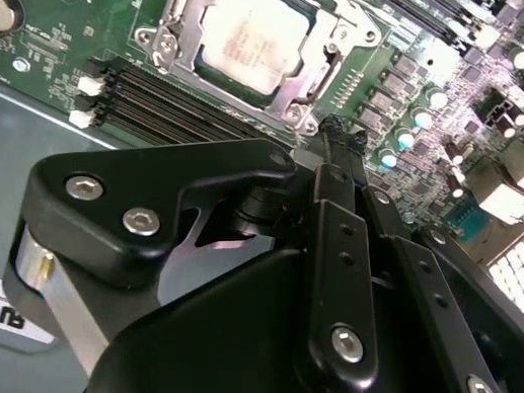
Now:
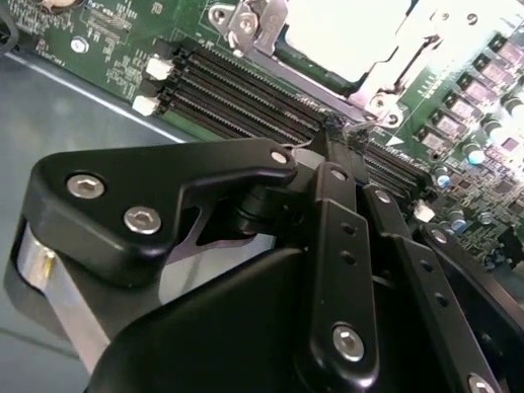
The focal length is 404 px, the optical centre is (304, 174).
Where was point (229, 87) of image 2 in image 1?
[159, 101]
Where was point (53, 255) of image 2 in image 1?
on the gripper
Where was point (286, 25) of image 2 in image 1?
[202, 45]
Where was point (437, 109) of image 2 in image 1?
[350, 118]
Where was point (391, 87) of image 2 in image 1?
[304, 99]
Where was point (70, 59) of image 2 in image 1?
[14, 77]
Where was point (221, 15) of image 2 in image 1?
[146, 37]
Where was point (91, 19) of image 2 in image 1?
[30, 42]
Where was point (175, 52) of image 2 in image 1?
[103, 71]
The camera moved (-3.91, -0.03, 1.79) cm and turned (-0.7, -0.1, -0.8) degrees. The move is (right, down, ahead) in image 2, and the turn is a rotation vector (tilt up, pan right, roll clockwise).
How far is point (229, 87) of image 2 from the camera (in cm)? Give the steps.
Match in image 1: (159, 101)
Lens distortion: small
Corrected for the turn = (159, 101) rotated by (0.7, 0.1, 0.8) degrees = (161, 94)
Shift in x = 161 - 229 = -68 px
Pixels from centre = 161 - 304 = -143 px
Depth = (focal length · move right - pixels from centre · move ahead) / shift = (404 · (-3.91) - (-143) · 1.79) / (-68) = (-1579.64 - (-255.97)) / (-68) = -1323.67 / (-68) = 19.5 cm
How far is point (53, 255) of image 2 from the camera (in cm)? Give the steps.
Match in image 1: it moves with the camera, so can't triangulate
Estimated depth ≈ 7.1 cm
